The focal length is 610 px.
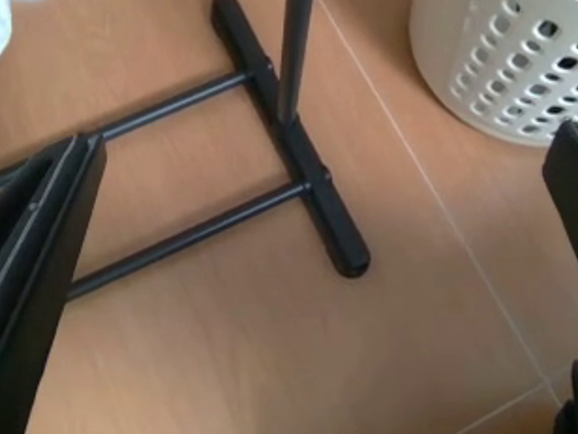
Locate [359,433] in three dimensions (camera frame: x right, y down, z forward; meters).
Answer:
(0.079, 0.244, 0.716)

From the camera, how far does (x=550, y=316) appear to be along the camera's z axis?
2.487 ft

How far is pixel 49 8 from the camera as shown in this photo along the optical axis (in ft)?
2.73

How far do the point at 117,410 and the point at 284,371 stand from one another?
0.638 ft

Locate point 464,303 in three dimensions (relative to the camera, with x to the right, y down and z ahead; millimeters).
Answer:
(212, 103, 757)

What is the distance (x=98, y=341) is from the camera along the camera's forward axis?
0.73m

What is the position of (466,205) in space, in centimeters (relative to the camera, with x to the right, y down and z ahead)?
(22.5, -1.5, 78.7)

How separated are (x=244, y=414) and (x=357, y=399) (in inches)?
5.12

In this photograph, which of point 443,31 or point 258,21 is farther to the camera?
point 258,21

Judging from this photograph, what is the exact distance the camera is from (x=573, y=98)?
0.62m

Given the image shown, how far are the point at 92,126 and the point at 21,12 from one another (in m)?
0.21

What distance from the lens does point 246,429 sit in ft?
2.33

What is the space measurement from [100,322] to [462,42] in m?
0.52

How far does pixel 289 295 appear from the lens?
750 mm

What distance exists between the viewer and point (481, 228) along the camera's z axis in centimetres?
78.0

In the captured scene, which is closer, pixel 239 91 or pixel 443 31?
pixel 443 31

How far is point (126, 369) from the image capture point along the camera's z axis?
72.1 cm

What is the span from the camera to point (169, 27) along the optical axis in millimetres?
833

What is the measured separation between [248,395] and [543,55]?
0.48m

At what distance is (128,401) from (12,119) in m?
0.39

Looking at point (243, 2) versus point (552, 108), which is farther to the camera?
point (243, 2)
